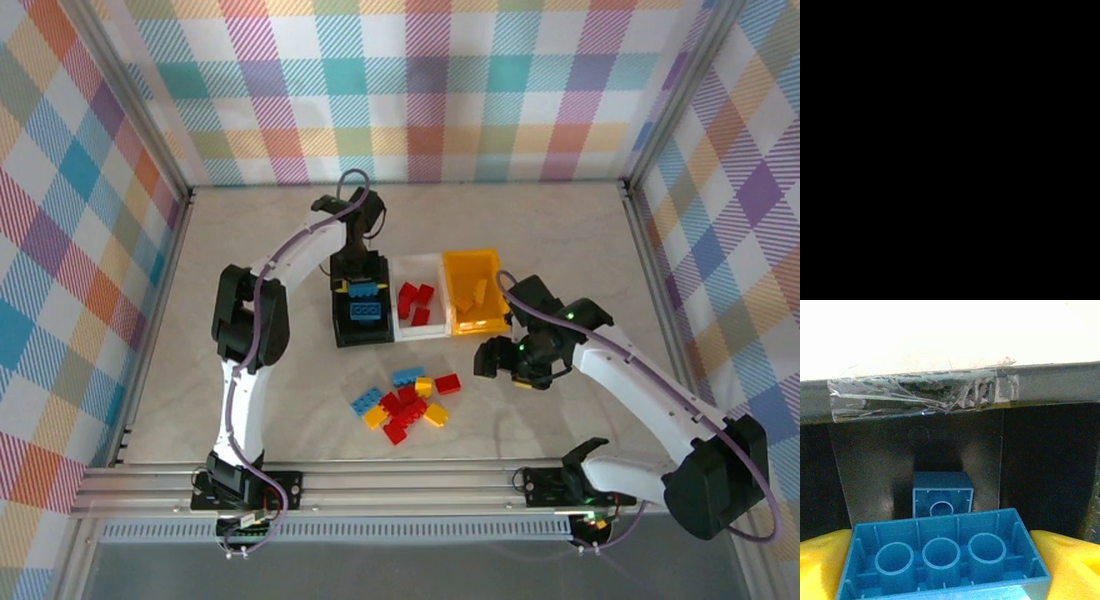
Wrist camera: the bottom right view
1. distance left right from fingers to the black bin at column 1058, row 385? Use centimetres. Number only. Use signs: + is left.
-2.8
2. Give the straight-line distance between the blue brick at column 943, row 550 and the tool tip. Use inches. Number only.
0.2
